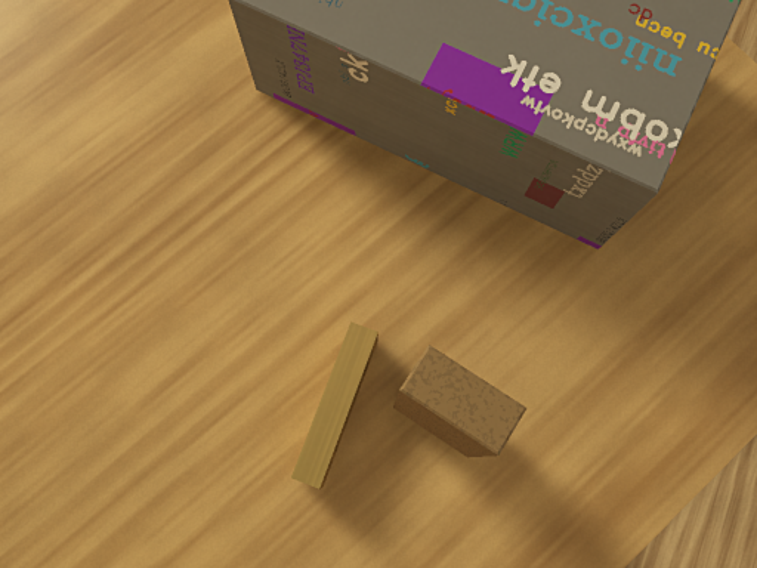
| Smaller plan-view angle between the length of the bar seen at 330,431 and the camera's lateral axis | 70 deg |
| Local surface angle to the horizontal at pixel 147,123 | 0 deg |
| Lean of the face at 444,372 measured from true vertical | 90 deg |
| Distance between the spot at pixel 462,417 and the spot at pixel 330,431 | 7 cm |
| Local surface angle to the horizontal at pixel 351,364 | 0 deg |
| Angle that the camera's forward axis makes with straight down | 14 deg |
